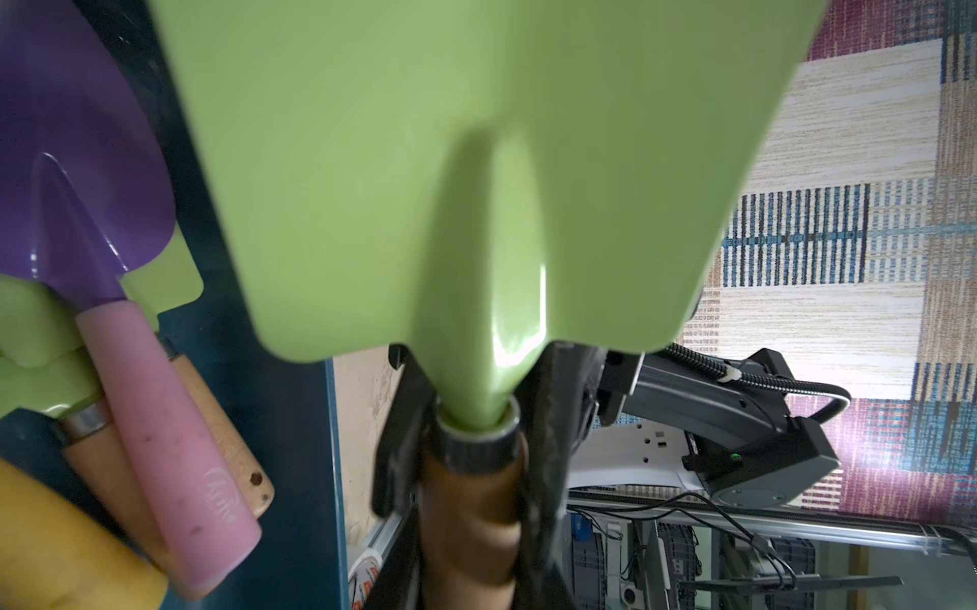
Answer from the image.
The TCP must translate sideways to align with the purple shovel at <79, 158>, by 150 mm left.
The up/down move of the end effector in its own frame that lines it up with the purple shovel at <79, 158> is 74 mm up.
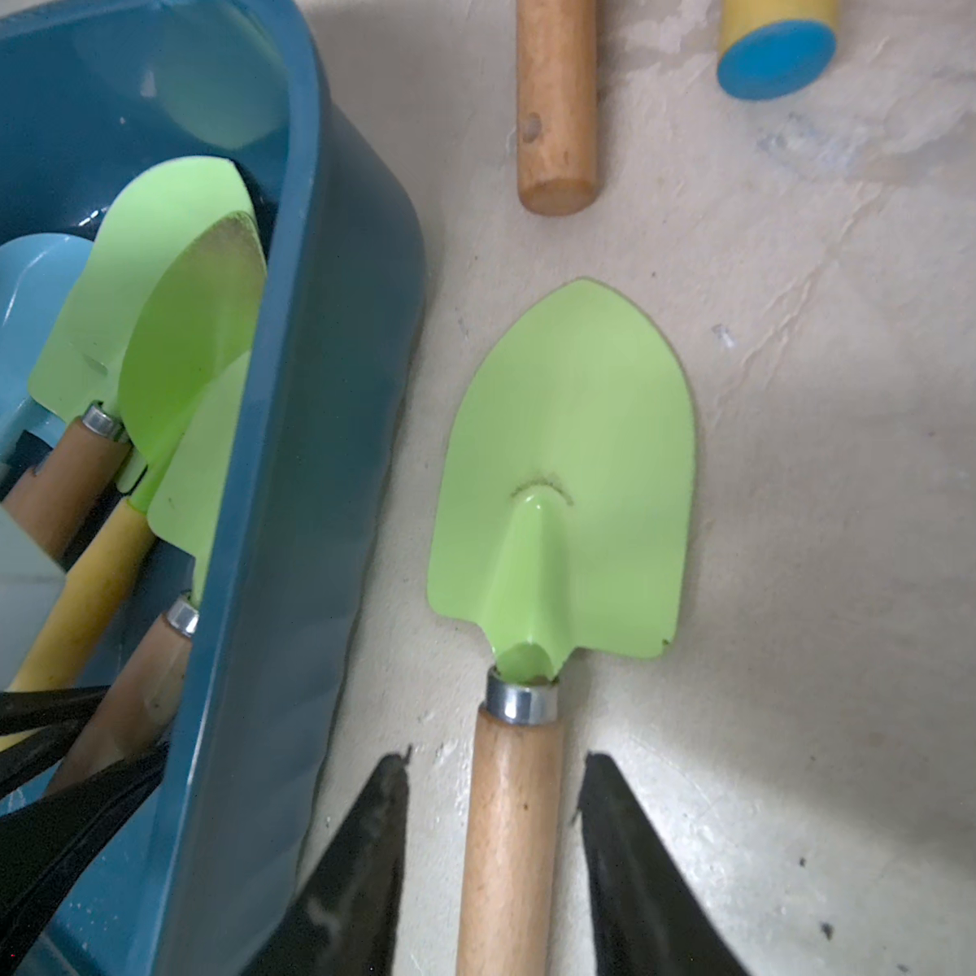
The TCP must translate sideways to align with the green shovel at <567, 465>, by 18 mm right.
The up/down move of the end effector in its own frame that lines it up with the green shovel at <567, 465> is 27 mm up.
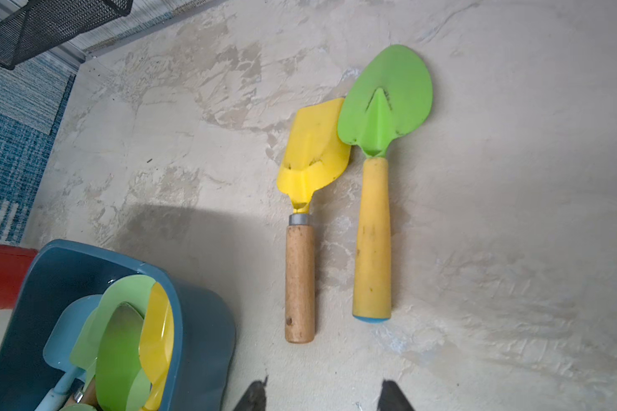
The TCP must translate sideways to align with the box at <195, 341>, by 86 mm left.
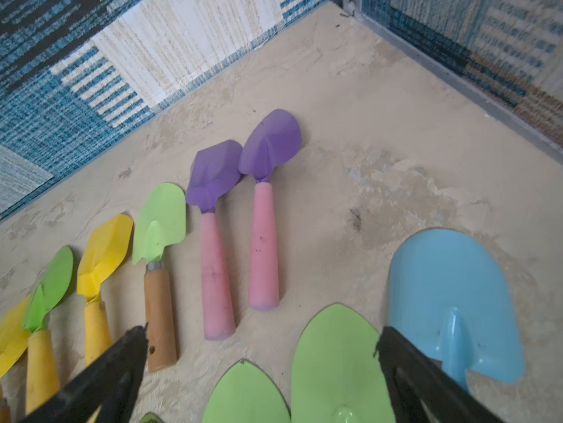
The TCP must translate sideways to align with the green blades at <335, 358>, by 52 mm right.
